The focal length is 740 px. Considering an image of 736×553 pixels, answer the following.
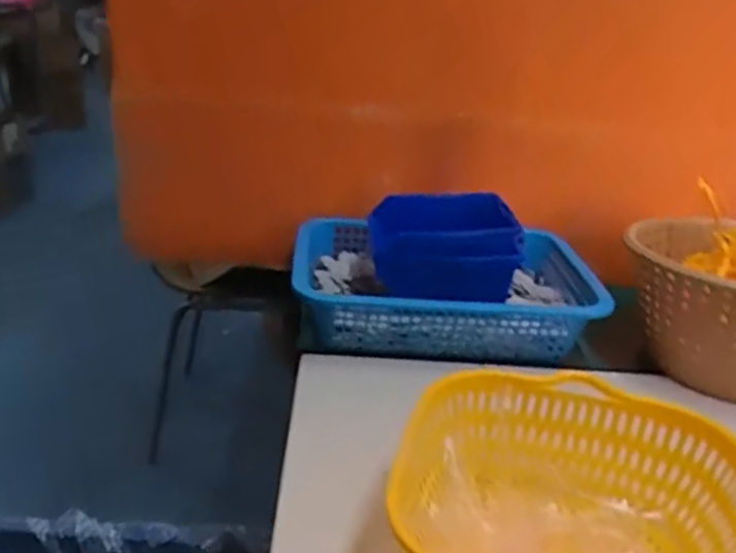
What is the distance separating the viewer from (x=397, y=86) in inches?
29.92

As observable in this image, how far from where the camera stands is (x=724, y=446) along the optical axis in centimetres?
42.3

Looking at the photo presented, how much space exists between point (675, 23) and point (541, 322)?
47.8cm

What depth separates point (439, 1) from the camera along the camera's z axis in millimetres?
687

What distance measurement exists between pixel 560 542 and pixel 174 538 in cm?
59.9

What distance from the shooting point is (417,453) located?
452 mm

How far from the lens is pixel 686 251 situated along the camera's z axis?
787mm

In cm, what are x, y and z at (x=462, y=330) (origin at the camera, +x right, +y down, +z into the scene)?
(8.4, 4.8, 65.9)

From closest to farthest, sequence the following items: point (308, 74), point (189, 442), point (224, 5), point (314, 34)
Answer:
point (224, 5) < point (314, 34) < point (308, 74) < point (189, 442)

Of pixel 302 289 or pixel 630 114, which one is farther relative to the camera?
pixel 630 114

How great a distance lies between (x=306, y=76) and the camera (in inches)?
27.04

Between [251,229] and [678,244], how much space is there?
0.857 meters

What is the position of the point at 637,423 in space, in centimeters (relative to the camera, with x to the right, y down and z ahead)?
(17.4, 9.5, 47.8)

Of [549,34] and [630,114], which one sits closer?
[549,34]

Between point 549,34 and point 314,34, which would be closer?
point 314,34

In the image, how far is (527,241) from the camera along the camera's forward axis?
80.6cm

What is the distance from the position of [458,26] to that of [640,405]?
1.403 feet

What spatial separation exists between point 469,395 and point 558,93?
0.527 m

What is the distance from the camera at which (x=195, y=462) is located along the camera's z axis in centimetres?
176.5

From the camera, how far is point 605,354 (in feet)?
2.289

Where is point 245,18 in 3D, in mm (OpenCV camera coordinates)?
(-85, -179, 514)

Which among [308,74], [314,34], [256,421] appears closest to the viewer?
[314,34]

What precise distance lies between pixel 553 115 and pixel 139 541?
72.3 cm
